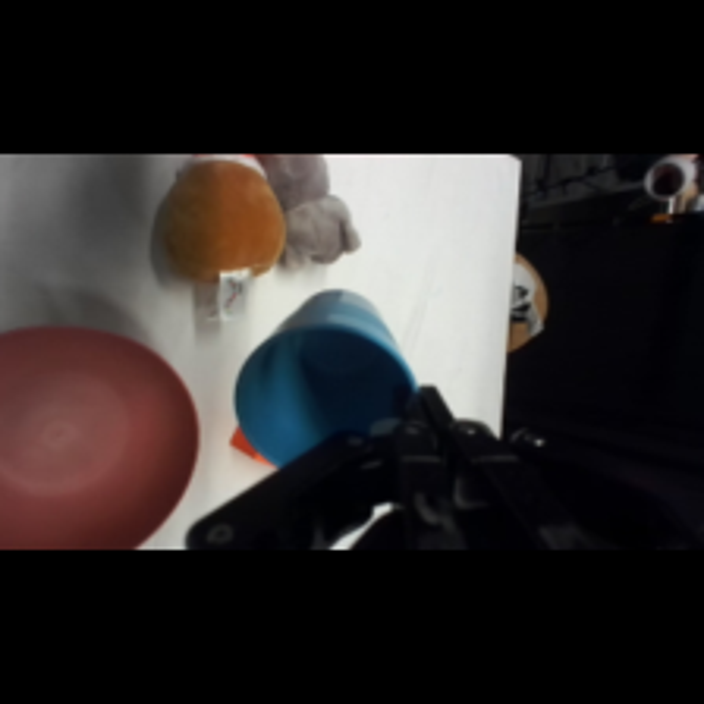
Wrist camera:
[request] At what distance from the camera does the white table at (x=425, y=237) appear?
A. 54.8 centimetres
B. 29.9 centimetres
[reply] A
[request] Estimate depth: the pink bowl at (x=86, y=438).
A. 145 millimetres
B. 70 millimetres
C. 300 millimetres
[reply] C
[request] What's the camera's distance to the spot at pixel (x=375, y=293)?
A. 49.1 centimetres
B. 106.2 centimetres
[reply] A
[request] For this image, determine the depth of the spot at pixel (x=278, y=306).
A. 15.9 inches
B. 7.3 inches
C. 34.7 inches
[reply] A
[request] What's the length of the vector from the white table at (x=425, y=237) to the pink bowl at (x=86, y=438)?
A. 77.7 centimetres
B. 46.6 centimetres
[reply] B
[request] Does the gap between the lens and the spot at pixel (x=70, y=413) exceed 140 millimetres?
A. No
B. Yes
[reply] B
